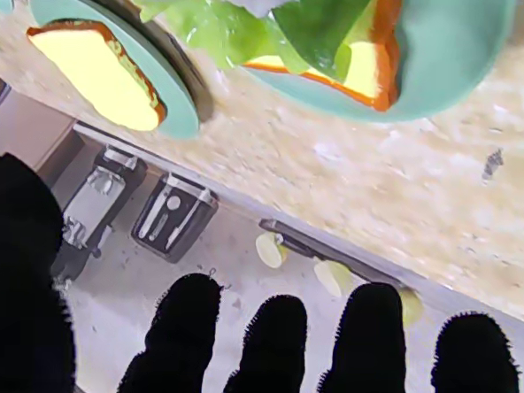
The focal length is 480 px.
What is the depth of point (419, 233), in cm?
39.0
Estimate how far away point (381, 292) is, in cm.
13.6
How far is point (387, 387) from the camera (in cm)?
11.5
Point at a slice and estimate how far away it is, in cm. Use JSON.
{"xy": [76, 42], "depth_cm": 41.7}
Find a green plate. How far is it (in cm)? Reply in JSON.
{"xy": [57, 5], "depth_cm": 38.9}
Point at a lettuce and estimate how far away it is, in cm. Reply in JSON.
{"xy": [304, 34], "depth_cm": 18.9}
